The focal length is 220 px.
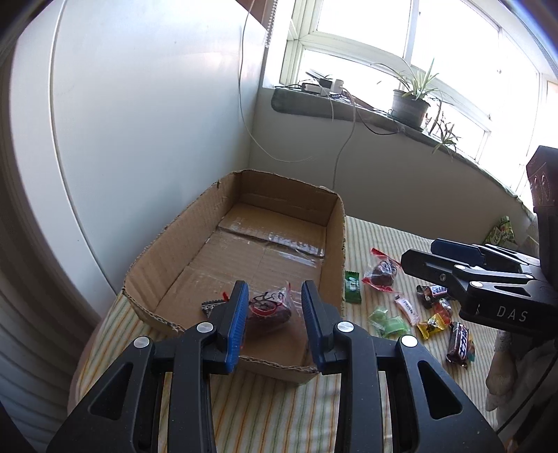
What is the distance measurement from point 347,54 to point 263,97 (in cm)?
89.5

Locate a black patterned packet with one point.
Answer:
(210, 307)

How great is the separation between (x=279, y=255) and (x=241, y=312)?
18.1cm

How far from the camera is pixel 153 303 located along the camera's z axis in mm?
175

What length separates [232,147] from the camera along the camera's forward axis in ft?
1.675

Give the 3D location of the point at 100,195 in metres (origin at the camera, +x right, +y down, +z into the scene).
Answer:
(-0.167, -0.035, 0.154)

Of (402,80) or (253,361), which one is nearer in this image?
(253,361)

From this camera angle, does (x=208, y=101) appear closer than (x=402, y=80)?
Yes

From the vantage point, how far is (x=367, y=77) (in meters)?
1.008

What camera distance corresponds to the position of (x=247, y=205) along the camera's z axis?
0.347m

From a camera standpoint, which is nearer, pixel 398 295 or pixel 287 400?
pixel 287 400

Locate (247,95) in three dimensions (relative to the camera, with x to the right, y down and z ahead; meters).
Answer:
(-0.073, -0.362, 0.484)

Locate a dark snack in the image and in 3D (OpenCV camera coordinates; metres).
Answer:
(270, 308), at (-0.003, 0.062, 0.166)

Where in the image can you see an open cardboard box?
[335,237]

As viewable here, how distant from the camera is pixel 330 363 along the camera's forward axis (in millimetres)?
64

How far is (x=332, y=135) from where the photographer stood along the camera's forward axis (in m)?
0.598

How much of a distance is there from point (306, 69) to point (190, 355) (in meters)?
1.219

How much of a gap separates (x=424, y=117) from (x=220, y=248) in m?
0.759

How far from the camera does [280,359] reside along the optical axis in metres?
0.166

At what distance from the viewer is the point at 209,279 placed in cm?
22.0
